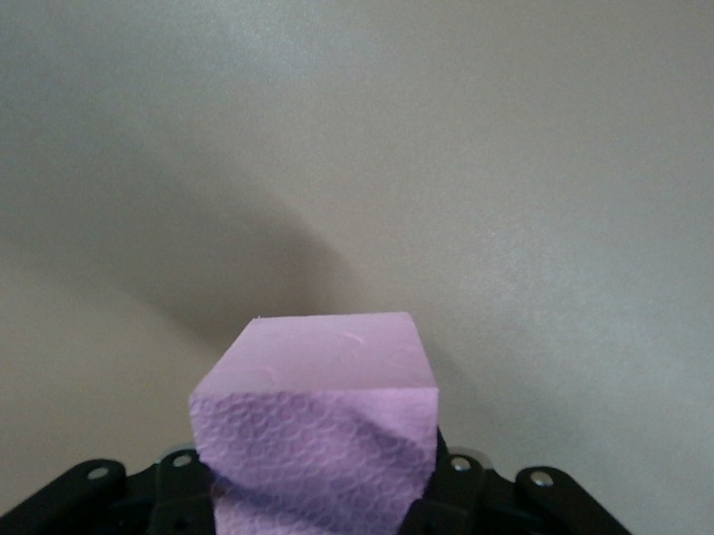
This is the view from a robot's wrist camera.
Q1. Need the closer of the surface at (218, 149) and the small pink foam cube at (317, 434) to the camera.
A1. The small pink foam cube at (317, 434).

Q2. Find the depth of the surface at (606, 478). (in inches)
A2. Around 10.0 in.

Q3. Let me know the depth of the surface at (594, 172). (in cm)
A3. Around 21.7 cm.

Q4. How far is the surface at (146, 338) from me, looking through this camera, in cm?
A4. Around 23.3 cm.

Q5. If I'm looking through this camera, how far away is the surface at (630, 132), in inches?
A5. Around 8.4 in.

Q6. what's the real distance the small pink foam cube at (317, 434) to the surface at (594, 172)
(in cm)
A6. Around 19.3 cm.

